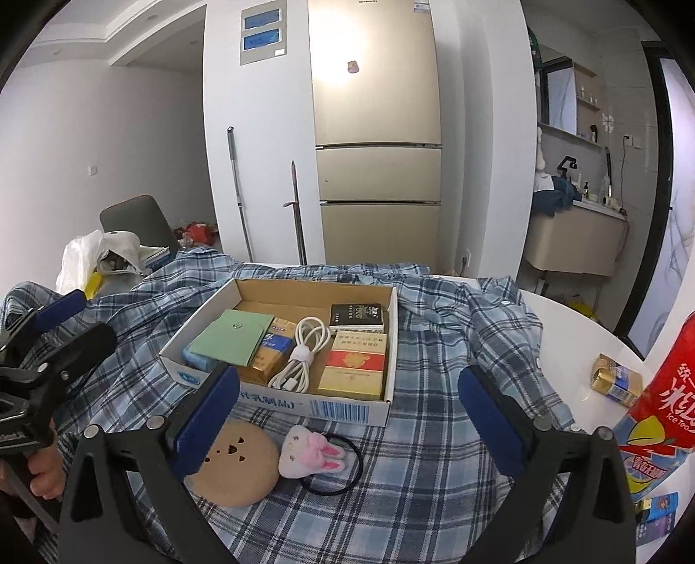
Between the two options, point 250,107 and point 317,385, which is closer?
point 317,385

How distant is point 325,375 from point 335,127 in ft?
3.377

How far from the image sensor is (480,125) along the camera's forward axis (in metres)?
1.036

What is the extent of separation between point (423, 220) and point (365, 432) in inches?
40.67

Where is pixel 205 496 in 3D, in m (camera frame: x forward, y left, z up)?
(0.129, 0.102, -0.150)

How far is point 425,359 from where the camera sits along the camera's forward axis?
28.0cm

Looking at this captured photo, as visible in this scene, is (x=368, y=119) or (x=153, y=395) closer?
(x=153, y=395)

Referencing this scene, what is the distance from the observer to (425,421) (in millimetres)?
214

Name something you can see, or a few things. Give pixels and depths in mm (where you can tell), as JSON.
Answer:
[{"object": "open cardboard box", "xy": [348, 410], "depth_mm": 204}, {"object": "blue plaid shirt", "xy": [435, 347], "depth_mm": 298}, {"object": "bare white table", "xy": [578, 330]}, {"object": "small gold pack", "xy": [615, 380]}, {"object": "white-and-pink bunny hair tie", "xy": [311, 449]}, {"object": "red ice-tea bottle", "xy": [669, 391]}]

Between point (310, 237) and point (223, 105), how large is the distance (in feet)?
3.787

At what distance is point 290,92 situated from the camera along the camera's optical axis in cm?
127.8

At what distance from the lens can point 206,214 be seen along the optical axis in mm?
3204

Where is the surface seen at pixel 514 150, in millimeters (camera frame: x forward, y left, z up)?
(923, -767, 640)

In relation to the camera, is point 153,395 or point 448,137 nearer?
point 153,395

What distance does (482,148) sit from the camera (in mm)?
1072

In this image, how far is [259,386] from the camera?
0.208m

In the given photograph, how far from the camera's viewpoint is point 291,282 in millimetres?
371

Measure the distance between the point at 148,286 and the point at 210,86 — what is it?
1749 mm
